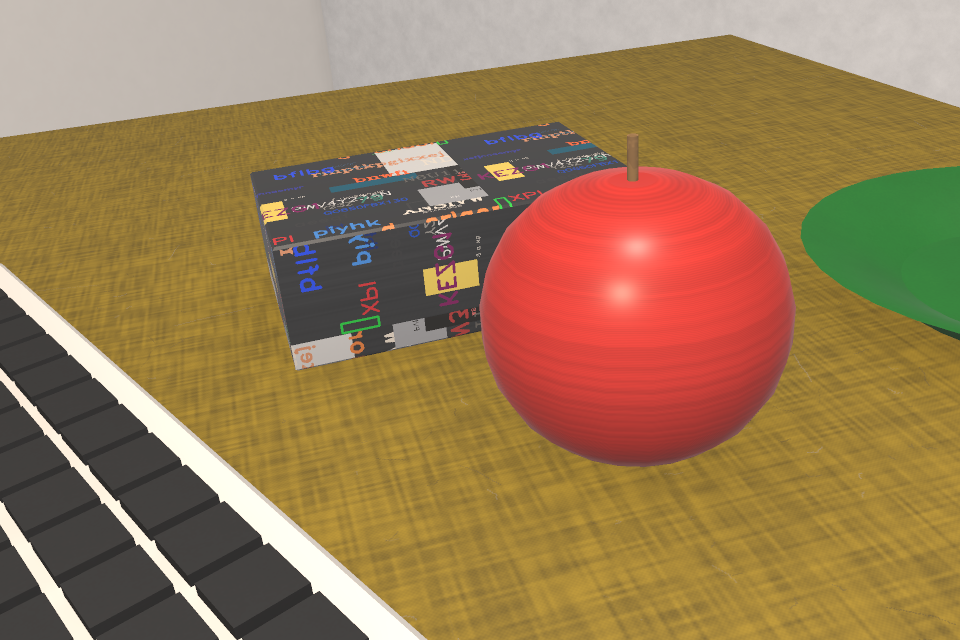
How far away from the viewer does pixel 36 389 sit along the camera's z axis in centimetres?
24.9

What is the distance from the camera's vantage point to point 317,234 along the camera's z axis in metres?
0.269

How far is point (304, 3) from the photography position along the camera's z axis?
368.6 centimetres

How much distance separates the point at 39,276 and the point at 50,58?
2994 millimetres

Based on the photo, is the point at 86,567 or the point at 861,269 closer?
the point at 86,567

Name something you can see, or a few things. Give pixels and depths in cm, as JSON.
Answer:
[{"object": "box", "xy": [402, 235], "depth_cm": 27.2}]

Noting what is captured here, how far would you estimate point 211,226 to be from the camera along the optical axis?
398 mm

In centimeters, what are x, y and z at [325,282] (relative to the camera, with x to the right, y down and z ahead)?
(-4.5, -1.1, 27.1)

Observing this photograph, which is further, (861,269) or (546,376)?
(861,269)

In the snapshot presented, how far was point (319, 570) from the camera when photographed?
0.596 ft

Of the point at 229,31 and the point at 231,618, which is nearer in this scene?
the point at 231,618

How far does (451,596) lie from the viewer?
19.2 cm

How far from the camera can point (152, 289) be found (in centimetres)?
34.4

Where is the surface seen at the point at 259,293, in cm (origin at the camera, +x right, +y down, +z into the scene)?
(-7.9, -0.9, 33.3)

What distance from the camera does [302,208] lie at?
28.9 cm

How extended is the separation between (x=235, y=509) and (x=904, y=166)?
1.056ft

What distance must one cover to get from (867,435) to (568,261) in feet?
0.308

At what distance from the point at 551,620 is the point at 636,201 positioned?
8.8 centimetres
